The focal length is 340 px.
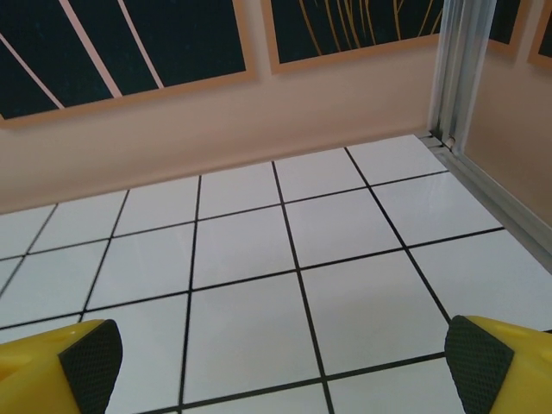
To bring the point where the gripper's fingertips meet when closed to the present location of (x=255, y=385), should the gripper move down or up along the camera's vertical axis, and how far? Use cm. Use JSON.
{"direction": "down", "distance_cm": 8.8}

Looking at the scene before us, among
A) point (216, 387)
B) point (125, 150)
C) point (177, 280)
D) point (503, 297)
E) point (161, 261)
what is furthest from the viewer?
point (125, 150)

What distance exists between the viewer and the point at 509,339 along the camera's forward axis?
0.073m

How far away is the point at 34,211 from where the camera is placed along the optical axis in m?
0.455

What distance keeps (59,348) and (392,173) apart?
15.30 inches

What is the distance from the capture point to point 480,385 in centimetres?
7.8

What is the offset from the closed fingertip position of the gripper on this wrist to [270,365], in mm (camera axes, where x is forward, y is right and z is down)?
(154, -6, 78)

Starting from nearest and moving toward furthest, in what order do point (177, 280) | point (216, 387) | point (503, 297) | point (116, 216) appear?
point (216, 387)
point (503, 297)
point (177, 280)
point (116, 216)

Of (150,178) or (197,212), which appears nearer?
(197,212)

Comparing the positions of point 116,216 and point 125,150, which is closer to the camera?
point 116,216

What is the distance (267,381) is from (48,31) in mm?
423

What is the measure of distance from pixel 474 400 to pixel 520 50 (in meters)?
0.415

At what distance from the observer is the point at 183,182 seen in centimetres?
45.7

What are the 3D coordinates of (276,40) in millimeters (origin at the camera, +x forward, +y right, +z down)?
(411, 1, -206)

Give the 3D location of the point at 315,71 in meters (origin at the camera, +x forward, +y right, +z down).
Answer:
(0.437, 0.051, -0.180)

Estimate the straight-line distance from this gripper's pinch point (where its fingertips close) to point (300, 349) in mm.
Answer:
175

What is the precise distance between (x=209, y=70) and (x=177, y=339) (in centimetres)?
31.3

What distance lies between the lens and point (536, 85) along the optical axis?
346 millimetres

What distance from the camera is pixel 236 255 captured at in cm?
33.8

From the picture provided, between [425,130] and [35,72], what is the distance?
20.11 inches

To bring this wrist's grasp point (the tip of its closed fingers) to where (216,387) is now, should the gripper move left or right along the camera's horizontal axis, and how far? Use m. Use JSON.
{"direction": "left", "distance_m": 0.044}

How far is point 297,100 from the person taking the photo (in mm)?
457

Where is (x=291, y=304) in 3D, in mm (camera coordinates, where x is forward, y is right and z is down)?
(285, 13, 79)

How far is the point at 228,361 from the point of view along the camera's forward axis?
0.832ft

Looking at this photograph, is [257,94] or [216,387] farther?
[257,94]

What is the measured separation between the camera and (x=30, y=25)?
0.366 m
